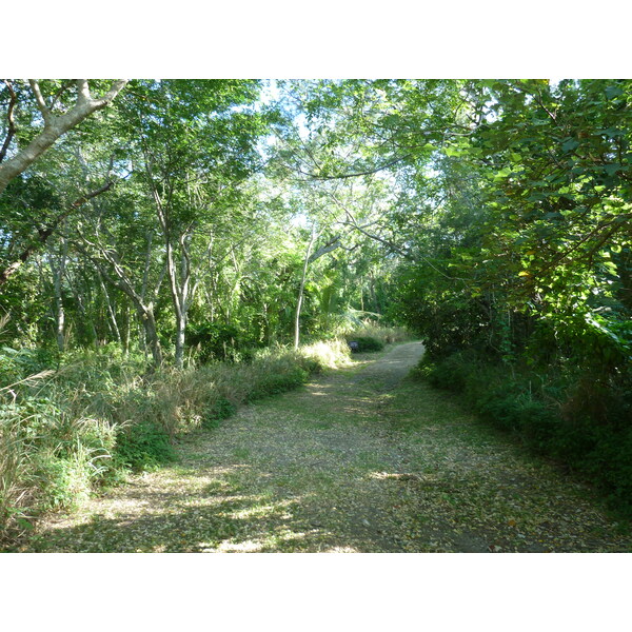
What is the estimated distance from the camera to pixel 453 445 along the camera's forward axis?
4617 millimetres

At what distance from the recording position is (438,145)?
10.3ft

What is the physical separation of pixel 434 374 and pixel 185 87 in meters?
6.59

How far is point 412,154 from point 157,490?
4.46m

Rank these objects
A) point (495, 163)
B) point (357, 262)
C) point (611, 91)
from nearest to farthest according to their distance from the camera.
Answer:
1. point (611, 91)
2. point (495, 163)
3. point (357, 262)

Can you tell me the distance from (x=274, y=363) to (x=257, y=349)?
164 centimetres

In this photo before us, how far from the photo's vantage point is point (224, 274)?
11438mm

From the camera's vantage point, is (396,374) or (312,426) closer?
(312,426)

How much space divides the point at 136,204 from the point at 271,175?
2881mm

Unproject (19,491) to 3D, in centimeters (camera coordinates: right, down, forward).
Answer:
(-208, 123, 262)

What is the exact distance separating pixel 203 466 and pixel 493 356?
5.59 m

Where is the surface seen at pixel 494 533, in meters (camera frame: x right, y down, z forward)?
(1.25, 1.53, 2.62)

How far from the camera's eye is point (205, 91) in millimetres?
4836

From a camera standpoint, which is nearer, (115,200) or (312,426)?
(312,426)

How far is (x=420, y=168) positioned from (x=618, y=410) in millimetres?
4348

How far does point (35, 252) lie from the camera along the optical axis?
8.00 m

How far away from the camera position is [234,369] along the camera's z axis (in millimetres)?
7648

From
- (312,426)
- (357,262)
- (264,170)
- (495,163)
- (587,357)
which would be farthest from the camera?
(357,262)

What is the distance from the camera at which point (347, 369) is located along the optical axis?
11242 millimetres

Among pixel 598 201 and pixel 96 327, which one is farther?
pixel 96 327

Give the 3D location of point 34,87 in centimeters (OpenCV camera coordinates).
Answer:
(-251, -203, 333)

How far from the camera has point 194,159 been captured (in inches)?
237

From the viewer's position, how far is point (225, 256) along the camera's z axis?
10.9 metres
